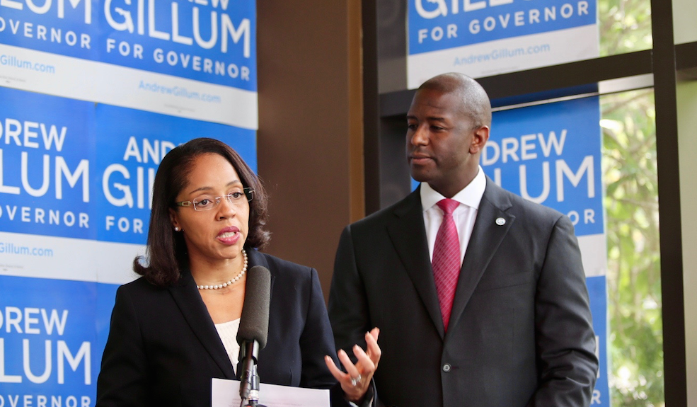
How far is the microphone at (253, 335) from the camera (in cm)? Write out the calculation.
Opposite edges: (255, 266), (250, 406)
True span across the line of sight ≈ 32.0 cm
Apparent span = √((255 - 250)² + (406 - 266)²) = 140 px
Focal length ≈ 880 px
Depth = focal length · true span / apparent span = 880 · 32.0 / 140 = 201.1 cm
